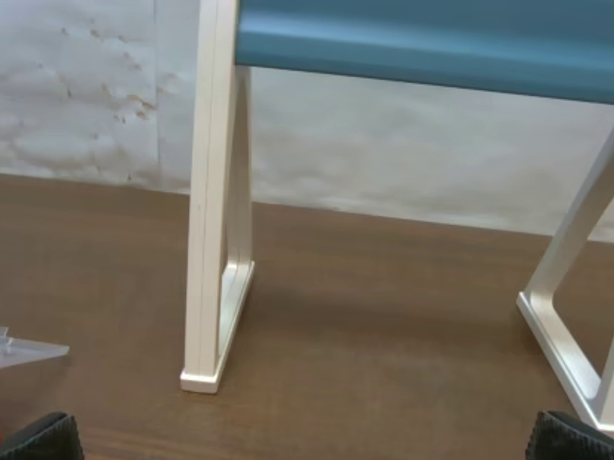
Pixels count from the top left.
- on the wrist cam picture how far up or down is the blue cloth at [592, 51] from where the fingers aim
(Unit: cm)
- up: 5.4 centimeters
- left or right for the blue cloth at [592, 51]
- right
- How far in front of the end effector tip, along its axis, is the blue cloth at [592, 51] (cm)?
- about 22.9 centimeters
